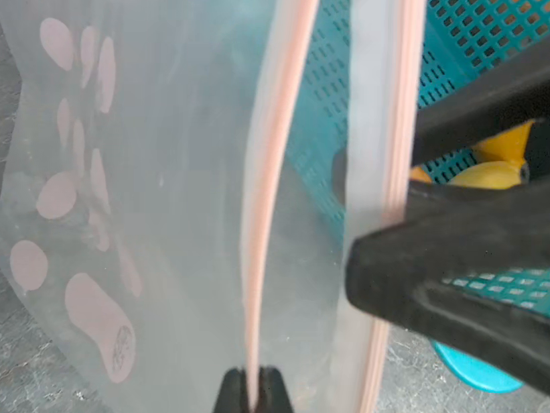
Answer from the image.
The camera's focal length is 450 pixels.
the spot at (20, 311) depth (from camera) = 26.6cm.
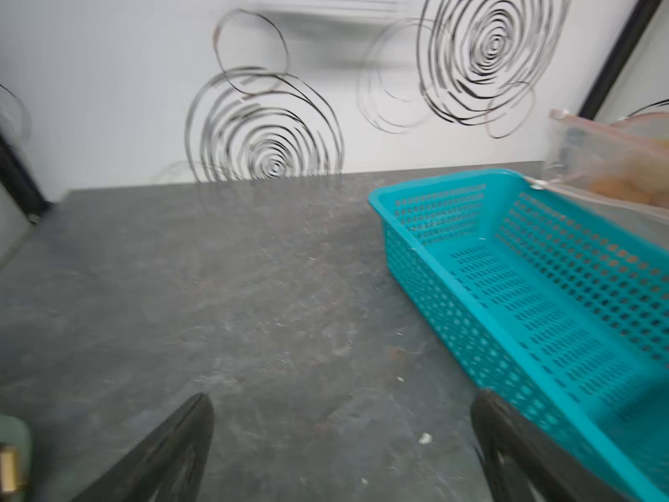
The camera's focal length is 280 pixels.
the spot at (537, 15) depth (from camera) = 54.9cm.
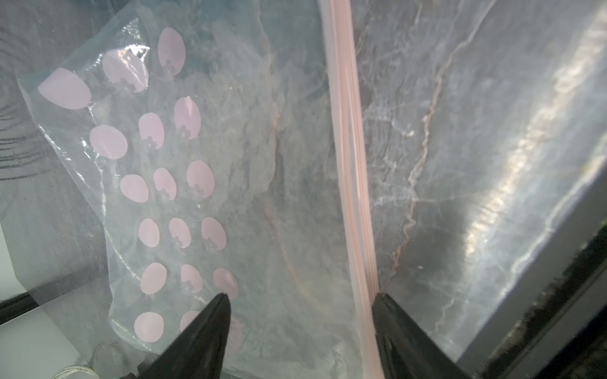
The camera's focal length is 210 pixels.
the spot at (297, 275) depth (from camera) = 13.0cm.
